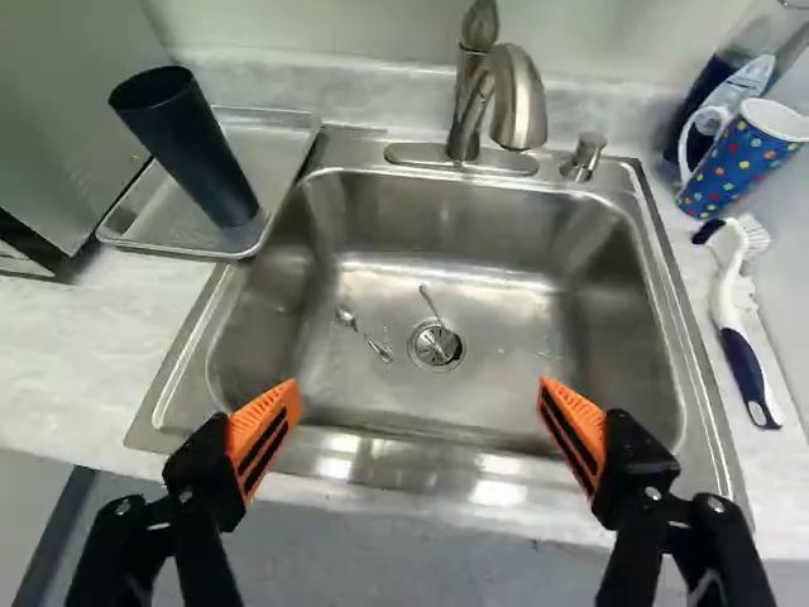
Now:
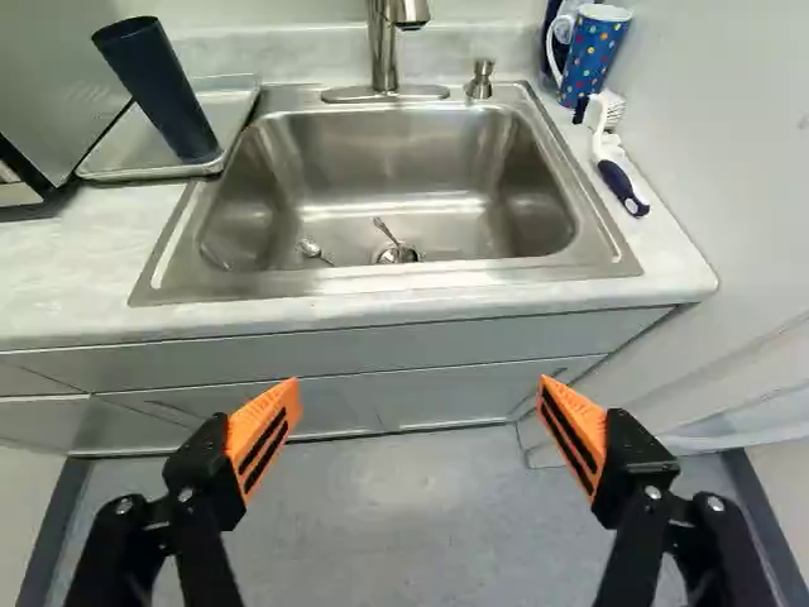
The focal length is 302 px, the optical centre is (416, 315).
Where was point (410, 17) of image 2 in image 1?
[518, 135]
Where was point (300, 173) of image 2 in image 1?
[345, 230]
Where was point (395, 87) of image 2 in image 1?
[474, 156]
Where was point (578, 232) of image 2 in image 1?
[679, 431]
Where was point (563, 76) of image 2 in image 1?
[692, 175]
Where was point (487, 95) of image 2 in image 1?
[585, 178]
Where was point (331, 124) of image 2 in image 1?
[389, 186]
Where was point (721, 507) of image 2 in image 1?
on the gripper
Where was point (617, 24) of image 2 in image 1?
[791, 144]
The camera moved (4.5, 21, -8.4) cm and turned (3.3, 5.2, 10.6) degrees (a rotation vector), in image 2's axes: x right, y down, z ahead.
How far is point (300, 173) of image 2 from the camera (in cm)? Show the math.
Match in image 1: (345, 230)
Lens distortion: small
Corrected for the turn = (345, 230) rotated by (-3.3, -5.2, -10.6) degrees = (303, 263)
Disparity in y = 263 - 173 = 90 px
Pixels from centre = 263 - 315 = -52 px
Depth = (focal length * move down - pixels from centre * move ahead) / disparity = (302 * 21 - (-52) * (-8.4)) / 90 = (6342 - 436.8) / 90 = 5905.2 / 90 = 65.6 cm
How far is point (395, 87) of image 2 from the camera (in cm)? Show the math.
Match in image 1: (474, 156)
Lens distortion: small
Corrected for the turn = (474, 156) rotated by (-3.3, -5.2, -10.6) degrees = (418, 174)
Disparity in y = 174 - 87 = 87 px
Pixels from centre = 174 - 315 = -141 px
Depth = (focal length * move down - pixels from centre * move ahead) / disparity = (302 * 21 - (-141) * (-8.4)) / 87 = (6342 - 1184.4) / 87 = 5157.6 / 87 = 59.3 cm
